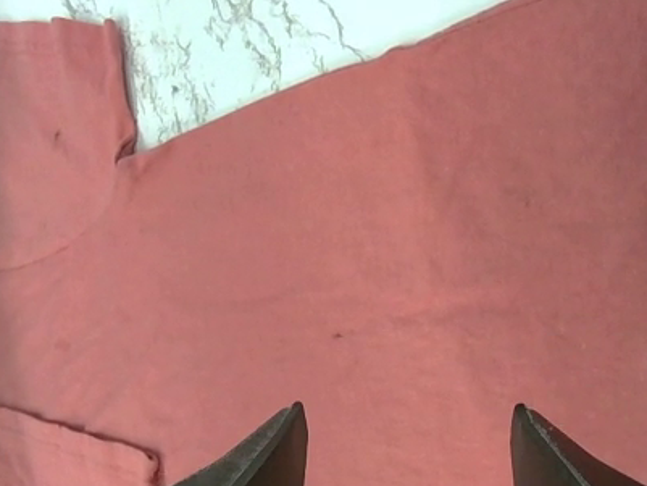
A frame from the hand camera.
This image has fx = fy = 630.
The side of the gripper that the pink cloth @ <573, 207> is on is the right.
The distance between the lens and the pink cloth @ <573, 207> is 26.0 centimeters.
